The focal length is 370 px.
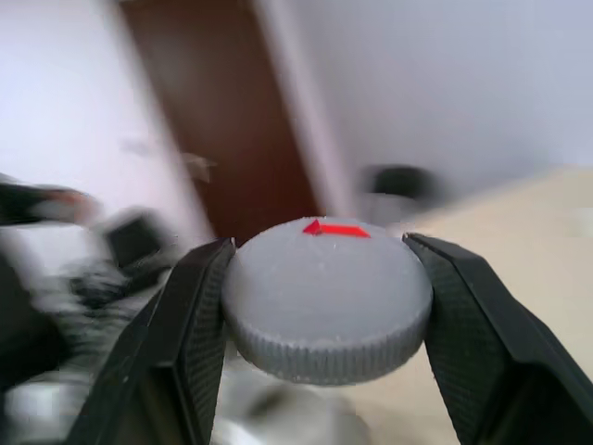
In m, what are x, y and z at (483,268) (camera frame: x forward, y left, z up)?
(0.073, -0.039, -0.010)

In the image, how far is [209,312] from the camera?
0.075 m

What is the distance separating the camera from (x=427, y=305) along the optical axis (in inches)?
3.12

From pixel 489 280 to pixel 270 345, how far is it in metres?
0.044

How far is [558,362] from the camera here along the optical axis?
0.193ft

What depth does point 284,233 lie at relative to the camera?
10.6cm

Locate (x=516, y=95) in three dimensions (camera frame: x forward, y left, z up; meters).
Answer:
(0.810, -0.512, 0.278)

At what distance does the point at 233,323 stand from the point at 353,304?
0.086 feet

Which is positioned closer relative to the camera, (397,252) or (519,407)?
(519,407)

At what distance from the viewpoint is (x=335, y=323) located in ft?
0.243

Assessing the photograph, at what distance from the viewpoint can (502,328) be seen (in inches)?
2.40

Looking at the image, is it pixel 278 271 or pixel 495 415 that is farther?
pixel 278 271

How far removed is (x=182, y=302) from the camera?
6.7 centimetres

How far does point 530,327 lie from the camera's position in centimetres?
6.2

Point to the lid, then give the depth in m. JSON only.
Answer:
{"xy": [326, 298], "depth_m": 0.081}

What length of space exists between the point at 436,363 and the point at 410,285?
1.8cm

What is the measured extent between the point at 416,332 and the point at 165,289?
0.052m
